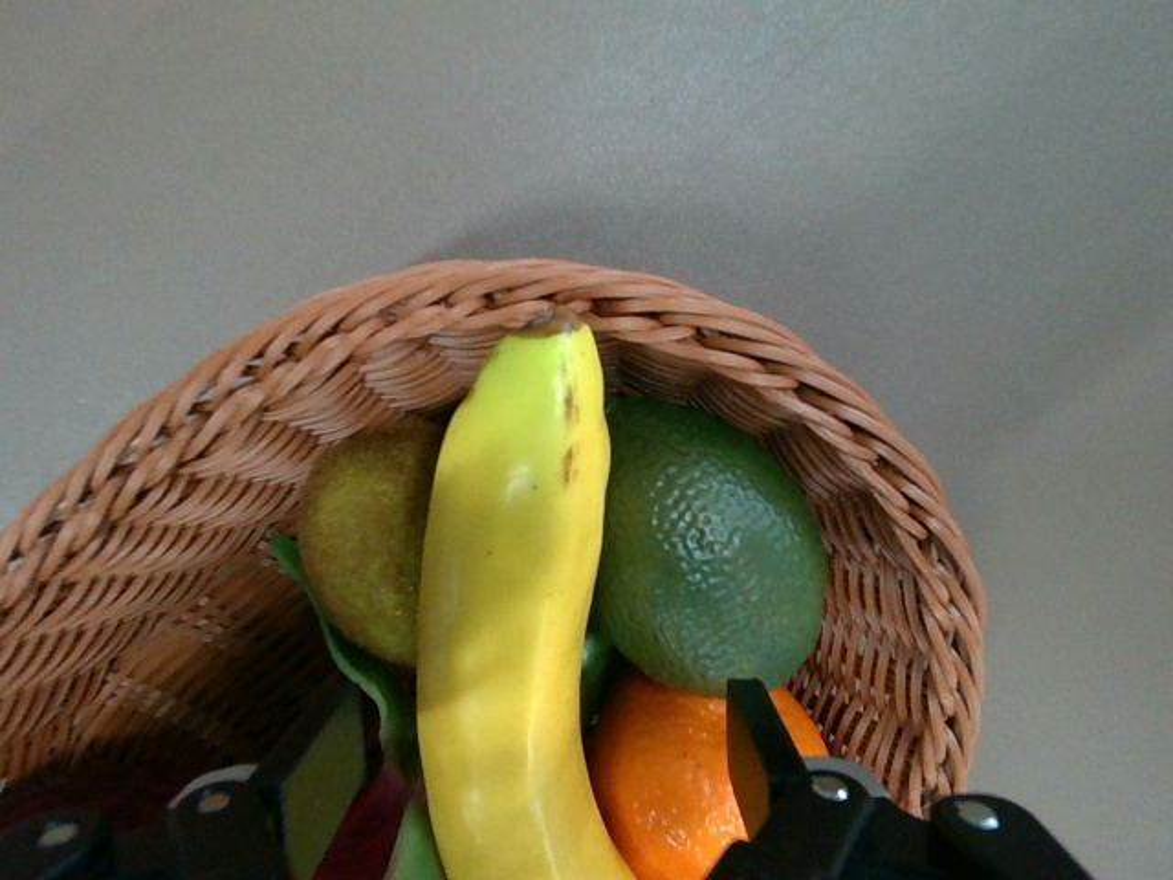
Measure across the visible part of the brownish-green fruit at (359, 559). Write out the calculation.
Physical span ≈ 5.3 cm
Edges: (350, 639), (375, 431)
Apparent span = √((375 − 350)² + (639 − 431)²) = 209 px
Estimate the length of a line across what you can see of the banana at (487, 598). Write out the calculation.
Physical span ≈ 3.6 cm
Edges: (421, 602), (591, 594)
Apparent span = √((591 − 421)² + (602 − 594)²) = 170 px
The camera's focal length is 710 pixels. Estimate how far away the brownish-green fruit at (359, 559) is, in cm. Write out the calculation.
Distance from the camera = focal length × physical span ÷ apparent span = 710 × 5.3 ÷ 209 = 18.0 cm
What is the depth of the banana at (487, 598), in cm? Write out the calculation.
Distance from the camera = focal length × physical span ÷ apparent span = 710 × 3.6 ÷ 170 = 15.0 cm
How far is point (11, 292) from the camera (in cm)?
20.9
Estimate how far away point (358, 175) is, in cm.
20.7
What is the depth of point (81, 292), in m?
0.210
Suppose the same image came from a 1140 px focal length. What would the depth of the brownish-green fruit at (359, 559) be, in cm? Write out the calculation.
Distance from the camera = focal length × physical span ÷ apparent span = 1140 × 5.3 ÷ 209 = 28.9 cm
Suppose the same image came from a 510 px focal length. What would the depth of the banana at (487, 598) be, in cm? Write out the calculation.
Distance from the camera = focal length × physical span ÷ apparent span = 510 × 3.6 ÷ 170 = 10.8 cm
